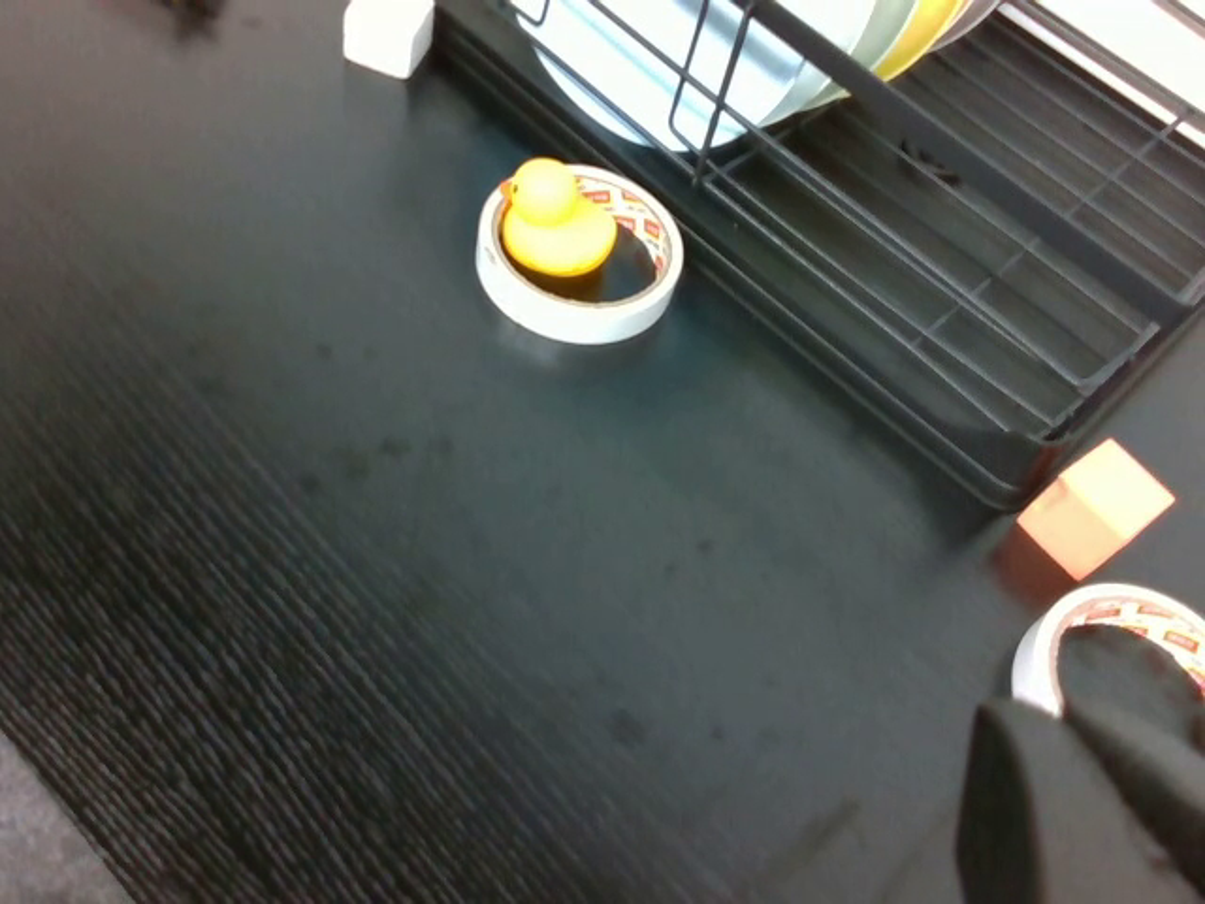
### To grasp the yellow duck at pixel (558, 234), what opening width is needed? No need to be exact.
2 in

